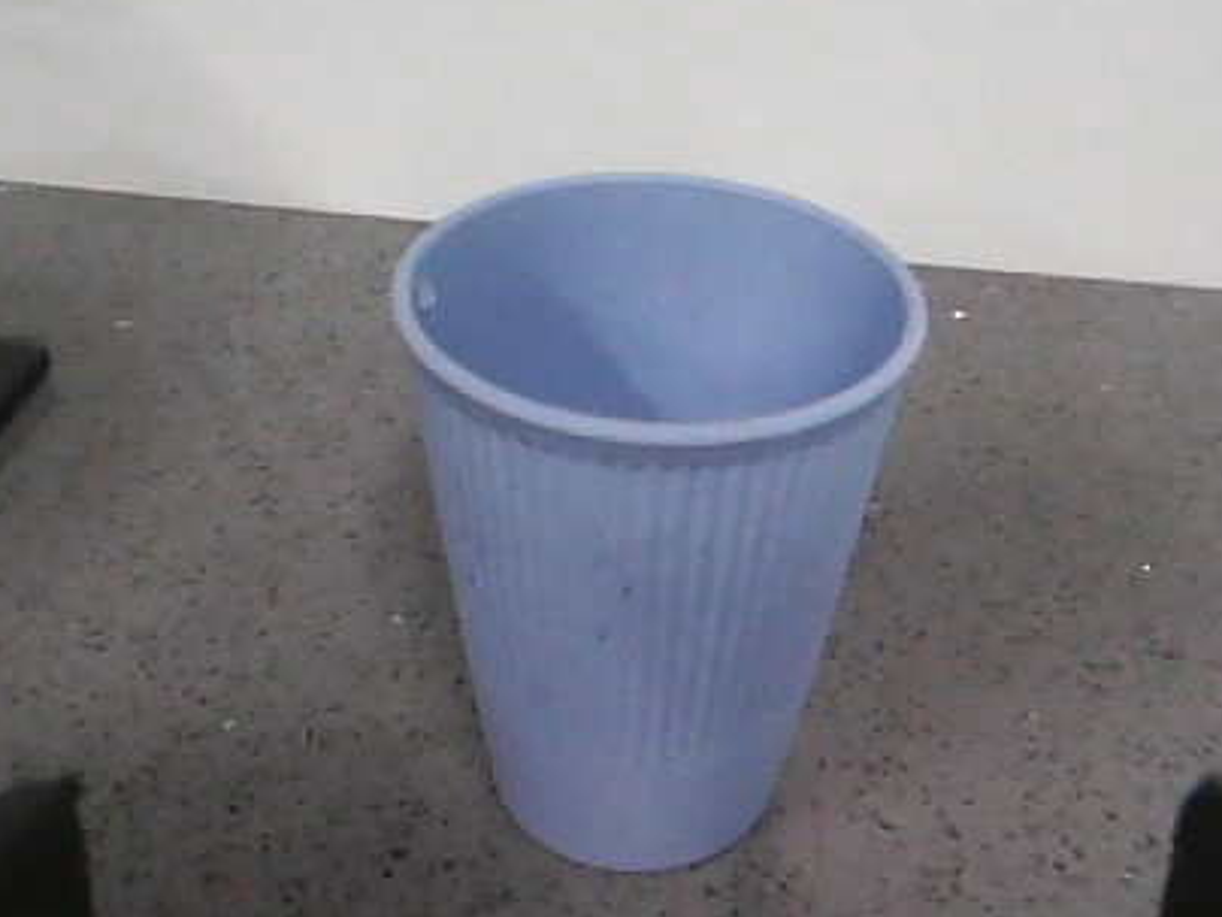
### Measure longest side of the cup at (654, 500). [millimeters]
Approximately 117 mm

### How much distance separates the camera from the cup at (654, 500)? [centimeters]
Approximately 20.5 cm

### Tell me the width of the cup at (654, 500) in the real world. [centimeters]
Approximately 6.9 cm

